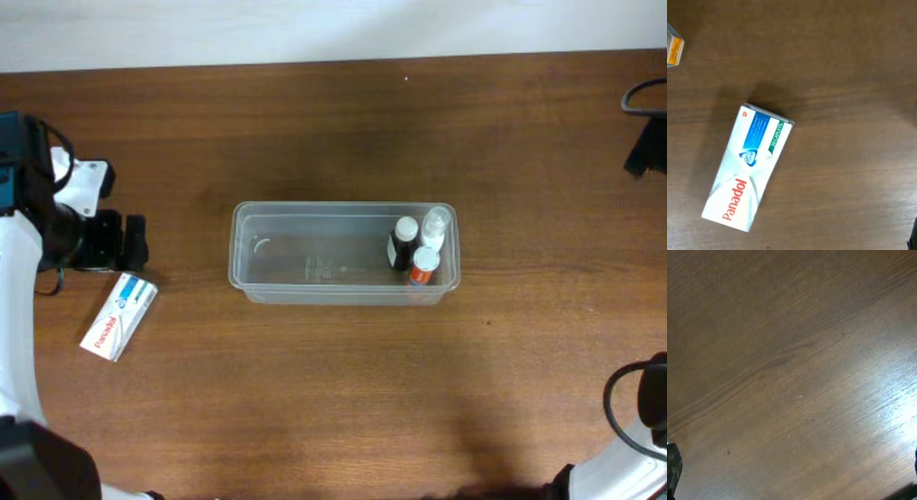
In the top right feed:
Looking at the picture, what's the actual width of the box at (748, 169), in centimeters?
~4.8 centimeters
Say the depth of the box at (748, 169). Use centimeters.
~24.1 centimeters
